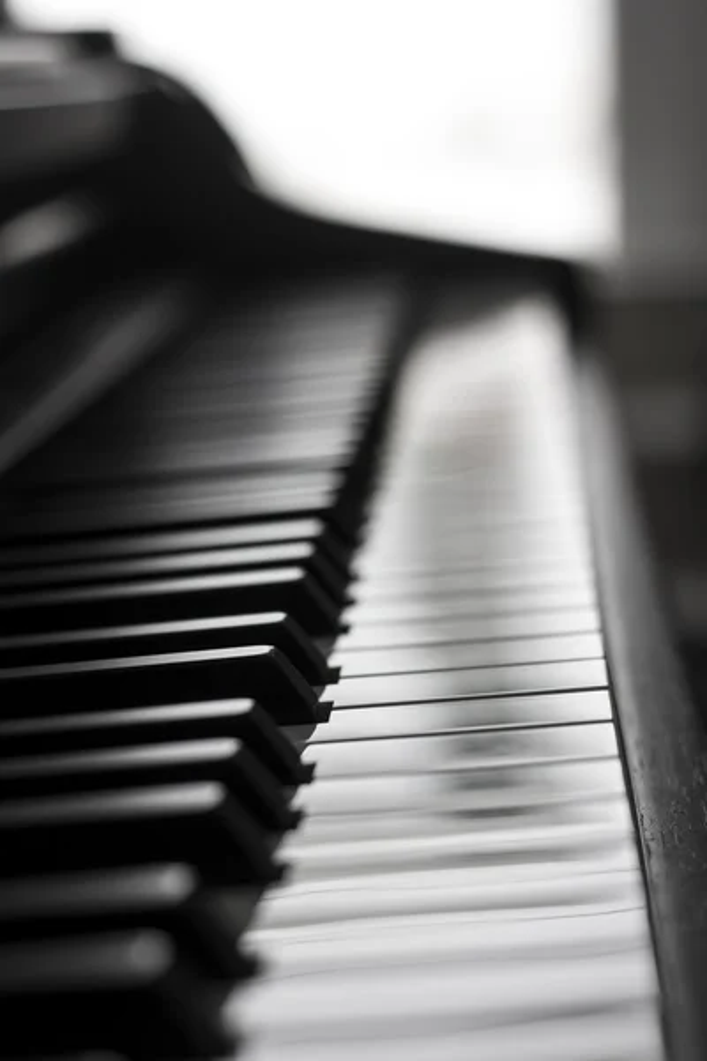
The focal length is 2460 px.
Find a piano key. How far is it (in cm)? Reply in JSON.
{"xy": [440, 998], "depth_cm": 29.3}
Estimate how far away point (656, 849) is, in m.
0.330
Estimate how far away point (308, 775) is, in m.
0.355
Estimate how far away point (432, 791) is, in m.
0.351
